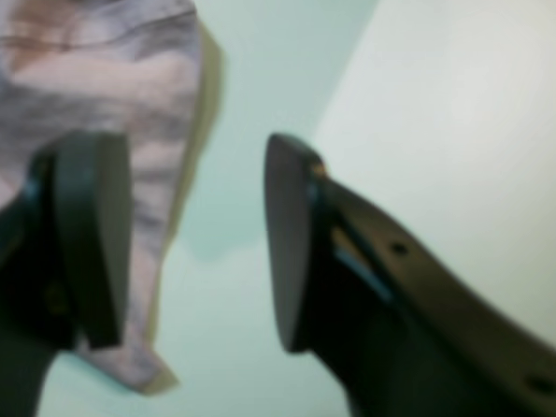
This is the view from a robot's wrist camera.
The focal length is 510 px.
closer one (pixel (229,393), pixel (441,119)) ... Pixel (229,393)
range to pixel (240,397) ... 24 cm
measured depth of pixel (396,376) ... 7 cm
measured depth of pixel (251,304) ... 25 cm
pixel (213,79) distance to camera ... 27 cm
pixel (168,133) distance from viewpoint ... 25 cm
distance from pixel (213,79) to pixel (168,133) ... 4 cm
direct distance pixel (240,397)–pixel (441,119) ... 19 cm
